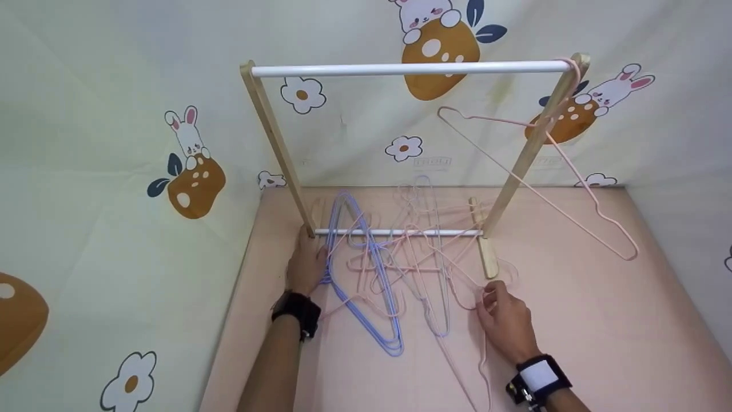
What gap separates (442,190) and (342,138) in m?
0.32

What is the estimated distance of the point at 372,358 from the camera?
23.55 inches

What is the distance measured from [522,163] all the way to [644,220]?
1.648 feet

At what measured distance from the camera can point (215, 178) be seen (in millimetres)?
585

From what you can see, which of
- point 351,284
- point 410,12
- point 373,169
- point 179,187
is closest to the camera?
point 410,12

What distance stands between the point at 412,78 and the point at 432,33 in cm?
7.5

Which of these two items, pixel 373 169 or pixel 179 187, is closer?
pixel 179 187

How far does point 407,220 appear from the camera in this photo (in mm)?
776

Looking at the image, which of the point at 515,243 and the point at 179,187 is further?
the point at 515,243

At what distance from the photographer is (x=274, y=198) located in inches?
33.30

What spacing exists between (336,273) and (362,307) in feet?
0.34

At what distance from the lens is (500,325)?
0.54 metres

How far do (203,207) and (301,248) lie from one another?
0.21 meters

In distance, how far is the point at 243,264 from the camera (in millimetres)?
723

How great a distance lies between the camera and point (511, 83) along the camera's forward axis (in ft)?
1.79

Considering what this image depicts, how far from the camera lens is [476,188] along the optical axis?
0.83 m

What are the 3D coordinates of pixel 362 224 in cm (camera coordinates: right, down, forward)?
(-1.9, 5.0, 72.9)

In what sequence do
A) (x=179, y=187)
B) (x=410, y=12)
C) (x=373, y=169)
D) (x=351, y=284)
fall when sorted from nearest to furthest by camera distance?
(x=410, y=12), (x=179, y=187), (x=351, y=284), (x=373, y=169)

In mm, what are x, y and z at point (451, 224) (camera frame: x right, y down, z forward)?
(207, 54, 765)

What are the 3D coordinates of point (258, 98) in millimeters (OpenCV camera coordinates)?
(-157, -147, 415)

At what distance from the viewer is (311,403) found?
0.55 metres

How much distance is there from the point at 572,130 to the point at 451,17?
1.242ft

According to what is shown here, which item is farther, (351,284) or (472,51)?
(351,284)
